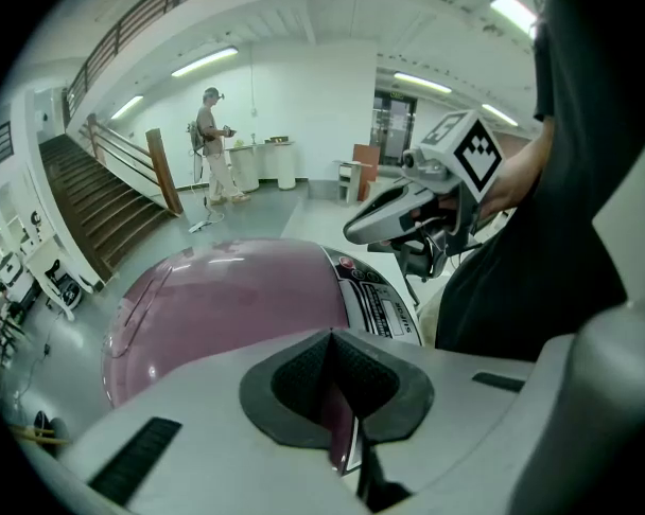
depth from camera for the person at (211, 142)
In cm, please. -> 148.7 centimeters
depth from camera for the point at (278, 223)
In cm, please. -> 169.2 centimeters
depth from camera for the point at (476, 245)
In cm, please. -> 16.7 centimeters
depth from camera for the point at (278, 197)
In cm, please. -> 225.0 centimeters
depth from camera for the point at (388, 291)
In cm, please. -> 16.9 centimeters
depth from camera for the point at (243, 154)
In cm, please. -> 207.1 centimeters
